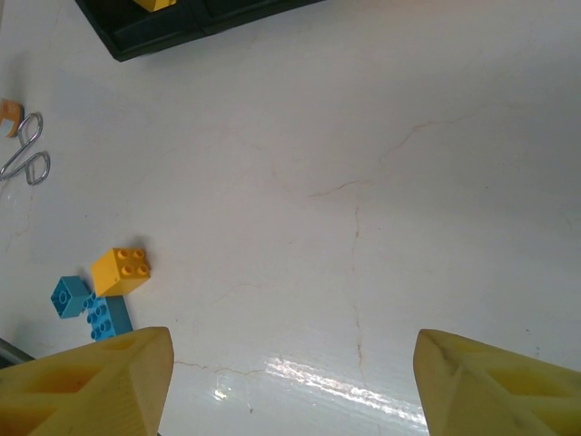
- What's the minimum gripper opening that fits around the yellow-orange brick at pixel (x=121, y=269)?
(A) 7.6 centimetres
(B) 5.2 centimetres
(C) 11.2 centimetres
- B
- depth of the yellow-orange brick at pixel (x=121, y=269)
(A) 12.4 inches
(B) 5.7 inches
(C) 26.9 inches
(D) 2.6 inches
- A
